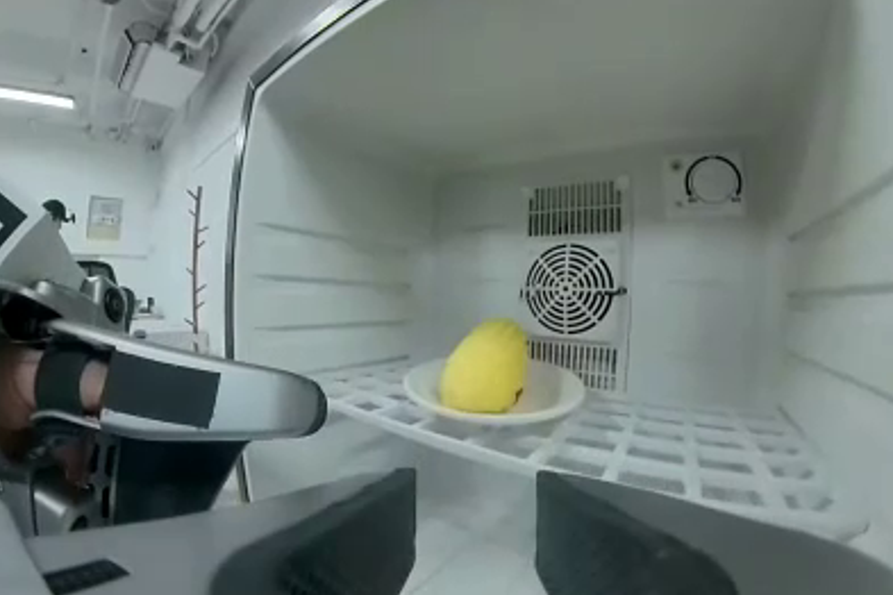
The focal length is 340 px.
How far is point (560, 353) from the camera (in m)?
0.314
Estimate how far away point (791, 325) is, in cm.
18.8
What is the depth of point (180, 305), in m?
2.214
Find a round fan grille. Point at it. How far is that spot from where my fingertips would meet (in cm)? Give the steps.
Where the fingertips would meet: pixel (451, 462), depth ~ 10.7 cm
Round fan grille: pixel (569, 289), depth ~ 30.7 cm
Forward = object depth - fingertip depth = 30.7 - 10.7 = 20.0 cm
Right of the fingertips ~ 9.5 cm
Down from the fingertips ~ -6.4 cm
Straight-line distance = sqrt(forward**2 + right**2 + down**2) = sqrt(20.0**2 + 9.5**2 + (-6.4)**2) = 23.0 cm
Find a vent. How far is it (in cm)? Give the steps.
Location: (576, 210)
Edges: (529, 211), (622, 206)
Apparent size = sqrt((622 - 529)**2 + (211 - 206)**2) = 93 px
True size ~ 8.8 cm
Distance from the camera = focal length * true size / apparent size = 340 * 8.8 / 93 = 32.2 cm
